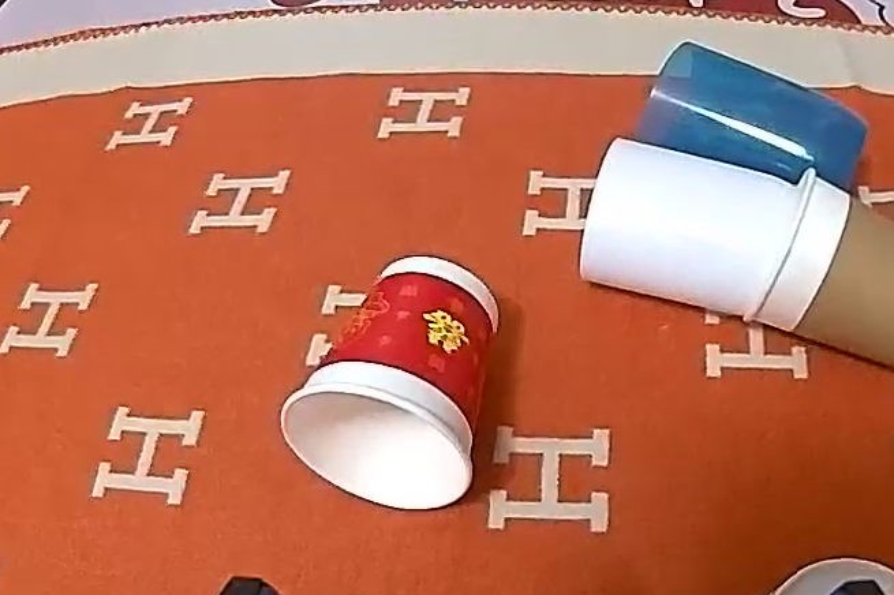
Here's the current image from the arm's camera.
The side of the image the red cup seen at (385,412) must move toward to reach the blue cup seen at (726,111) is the right.
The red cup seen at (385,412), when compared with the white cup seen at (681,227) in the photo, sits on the left.
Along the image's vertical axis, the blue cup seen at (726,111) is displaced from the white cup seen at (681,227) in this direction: up.
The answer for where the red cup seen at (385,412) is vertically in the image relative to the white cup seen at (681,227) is down.
